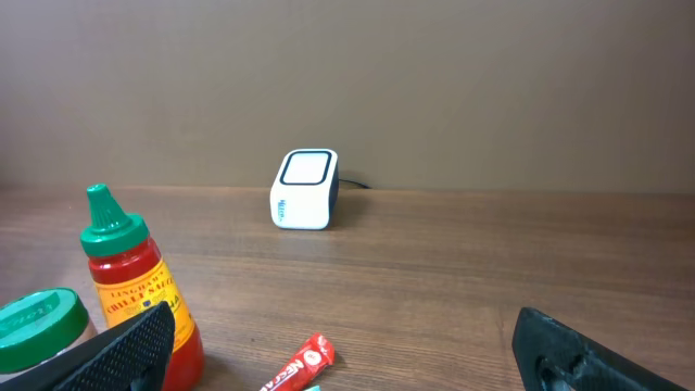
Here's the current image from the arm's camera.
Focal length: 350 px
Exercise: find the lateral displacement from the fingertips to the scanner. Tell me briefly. Estimate: 2.5 in to the left.
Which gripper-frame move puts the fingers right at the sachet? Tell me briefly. To get to the sachet: 1.6 in to the left, 7.0 in down and 5.0 in forward.
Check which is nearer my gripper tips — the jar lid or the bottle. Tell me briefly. The bottle.
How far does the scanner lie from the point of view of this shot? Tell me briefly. The scanner sits about 20.2 in away.
